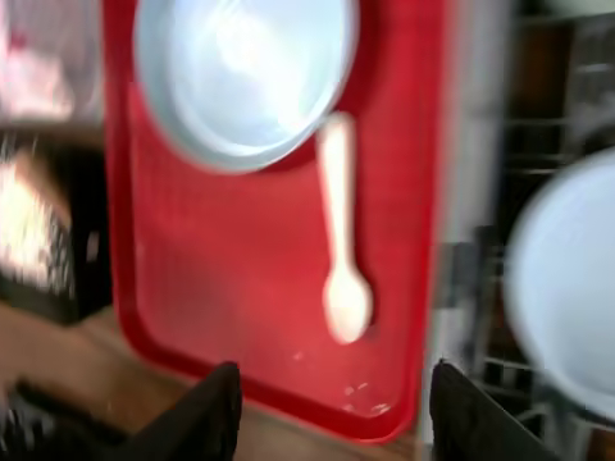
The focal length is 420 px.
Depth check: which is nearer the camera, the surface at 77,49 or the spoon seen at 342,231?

The spoon seen at 342,231

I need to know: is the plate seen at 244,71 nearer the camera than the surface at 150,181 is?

Yes

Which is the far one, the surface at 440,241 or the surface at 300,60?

The surface at 300,60

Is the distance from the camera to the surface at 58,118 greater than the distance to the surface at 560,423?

Yes

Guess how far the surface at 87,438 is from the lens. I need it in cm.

Roughly 47.2 centimeters

